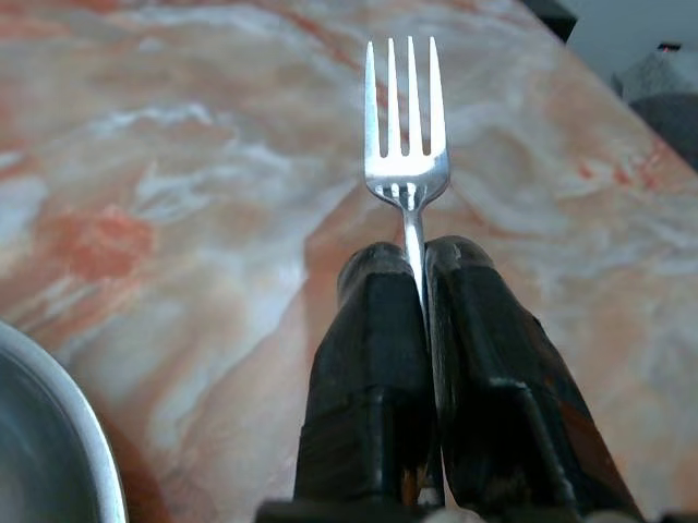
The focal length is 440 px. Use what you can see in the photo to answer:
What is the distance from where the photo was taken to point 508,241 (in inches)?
8.61

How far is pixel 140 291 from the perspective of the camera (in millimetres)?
175

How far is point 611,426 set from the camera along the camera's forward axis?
162mm

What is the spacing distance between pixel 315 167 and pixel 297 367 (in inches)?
4.73

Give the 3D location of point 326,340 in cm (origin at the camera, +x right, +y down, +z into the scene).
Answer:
(-0.4, 1.4, 7.3)

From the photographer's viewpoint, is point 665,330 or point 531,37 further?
point 531,37

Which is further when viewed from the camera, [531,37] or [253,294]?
[531,37]

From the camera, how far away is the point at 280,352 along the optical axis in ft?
0.537

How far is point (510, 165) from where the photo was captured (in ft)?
0.865

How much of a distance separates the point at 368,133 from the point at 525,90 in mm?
256

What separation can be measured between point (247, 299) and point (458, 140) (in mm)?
173

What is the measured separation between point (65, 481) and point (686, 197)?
1.091 ft

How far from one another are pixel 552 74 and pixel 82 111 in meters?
0.346

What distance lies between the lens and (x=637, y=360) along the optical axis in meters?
0.182

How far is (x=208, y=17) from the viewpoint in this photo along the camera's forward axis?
35.3 centimetres

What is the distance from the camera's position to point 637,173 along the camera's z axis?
276mm

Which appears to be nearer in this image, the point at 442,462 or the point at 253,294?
the point at 442,462

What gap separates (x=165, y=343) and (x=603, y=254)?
210 mm

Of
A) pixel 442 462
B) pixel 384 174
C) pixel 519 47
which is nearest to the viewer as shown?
pixel 442 462

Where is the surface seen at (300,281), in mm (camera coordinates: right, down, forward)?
(-21, 10, 187)

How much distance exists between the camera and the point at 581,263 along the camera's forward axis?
216 millimetres

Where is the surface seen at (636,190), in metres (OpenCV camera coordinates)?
(0.175, -0.041, 0.263)

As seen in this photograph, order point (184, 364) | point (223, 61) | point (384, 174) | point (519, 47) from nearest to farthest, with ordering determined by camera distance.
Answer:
point (384, 174) → point (184, 364) → point (223, 61) → point (519, 47)
